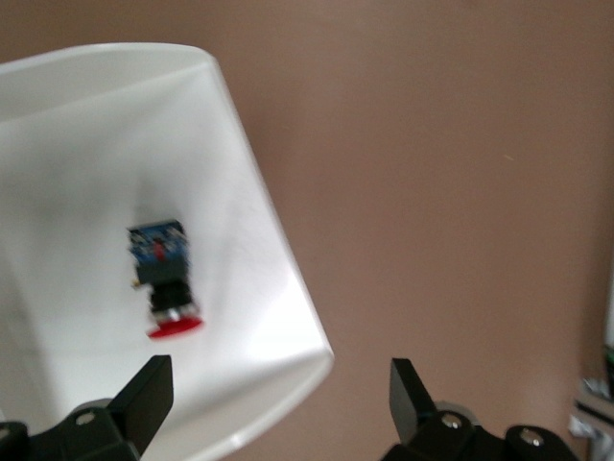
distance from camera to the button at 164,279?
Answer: ~11 inches
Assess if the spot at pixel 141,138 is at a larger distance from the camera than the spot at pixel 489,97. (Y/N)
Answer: N
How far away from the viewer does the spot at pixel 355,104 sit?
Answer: ~18 inches
